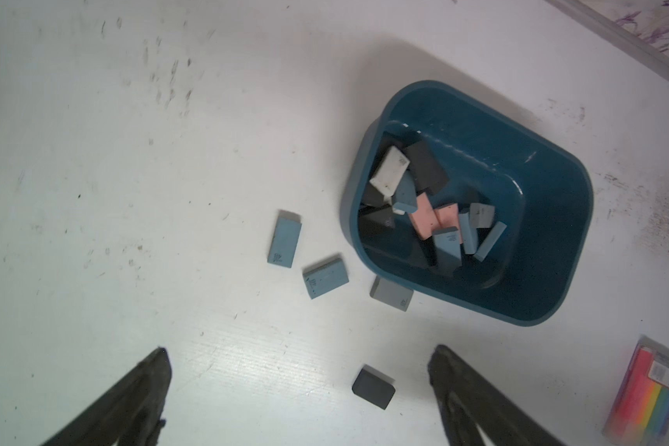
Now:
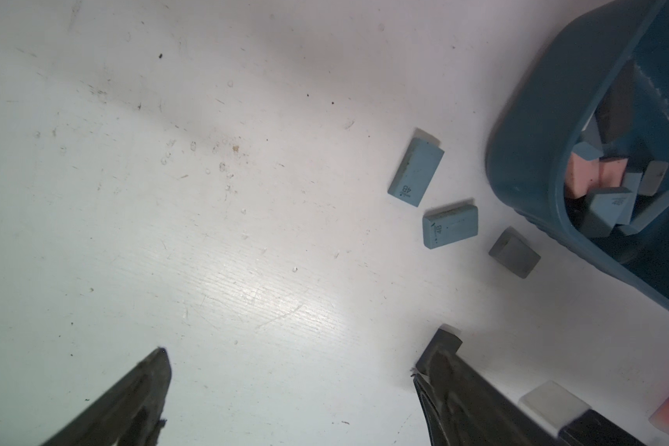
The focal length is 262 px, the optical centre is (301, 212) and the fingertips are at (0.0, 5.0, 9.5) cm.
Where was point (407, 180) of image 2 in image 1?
[276, 248]
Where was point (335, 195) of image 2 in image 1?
[224, 269]
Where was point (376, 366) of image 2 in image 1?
[293, 412]
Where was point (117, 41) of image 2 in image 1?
[48, 192]
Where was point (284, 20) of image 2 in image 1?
[164, 158]
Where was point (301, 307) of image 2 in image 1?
[212, 365]
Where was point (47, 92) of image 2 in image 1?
[0, 233]
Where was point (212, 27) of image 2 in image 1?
[114, 172]
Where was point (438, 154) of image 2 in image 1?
[297, 225]
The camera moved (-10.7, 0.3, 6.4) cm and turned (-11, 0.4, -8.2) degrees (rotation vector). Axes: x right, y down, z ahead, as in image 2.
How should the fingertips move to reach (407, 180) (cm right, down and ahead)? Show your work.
Same point in image 1: (276, 248)
Lens distortion: small
With the camera's turn undone = (276, 248) rotated by (11, -0.4, 8.2) degrees = (273, 194)
Parallax in x = 273 - 407 = -134 px
Pixels from centre = 273 - 301 = -28 px
Depth = (focal length * move right - pixels from centre * move ahead) / parallax = (262 * (-10.7) - (-28) * 6.4) / (-134) = (-2803.4 - (-179.2)) / (-134) = -2624.2 / (-134) = 19.6 cm
Right of the camera = (x - centre x) * depth / focal length = (407 - 301) * 19.6 / 262 = 7.9 cm
Down from the camera = (y - centre y) * depth / focal length = (180 - 212) * 19.6 / 262 = -2.4 cm
From the fingertips = (right, down, depth) - fingertips = (7.9, -2.4, 19.6) - (0.0, 5.0, 9.5) = (7.9, -7.4, 10.1) cm
Would closing now pinch that exact spot? no
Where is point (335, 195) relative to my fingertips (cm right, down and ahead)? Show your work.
Same point in image 1: (224, 269)
Lens distortion: small
With the camera's turn undone = (224, 269) rotated by (11, -0.4, 8.2) degrees = (220, 207)
Parallax in x = 220 - 335 = -115 px
Pixels from centre = 220 - 301 = -81 px
Depth = (focal length * move right - pixels from centre * move ahead) / parallax = (262 * (-10.7) - (-81) * 6.4) / (-115) = (-2803.4 - (-518.4)) / (-115) = -2285 / (-115) = 19.9 cm
Right of the camera = (x - centre x) * depth / focal length = (335 - 301) * 19.9 / 262 = 2.6 cm
Down from the camera = (y - centre y) * depth / focal length = (195 - 212) * 19.9 / 262 = -1.3 cm
From the fingertips = (right, down, depth) - fingertips = (2.6, -1.3, 19.9) - (0.0, 5.0, 9.5) = (2.6, -6.3, 10.4) cm
Would closing now pinch that exact spot? no
